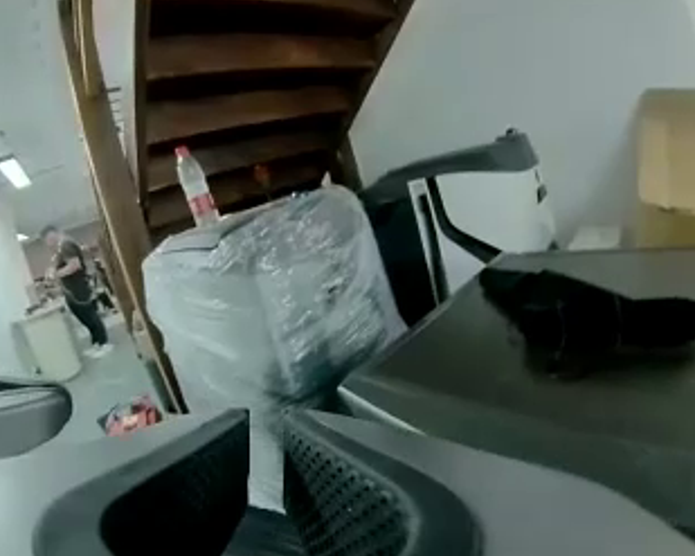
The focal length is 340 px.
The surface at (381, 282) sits 92.6 cm from the camera.
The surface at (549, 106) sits 122.0 cm from the camera.
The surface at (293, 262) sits 71.6 cm from the camera.
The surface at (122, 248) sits 123.9 cm from the camera.
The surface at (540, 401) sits 31.5 cm from the camera.
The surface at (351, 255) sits 82.8 cm from the camera.
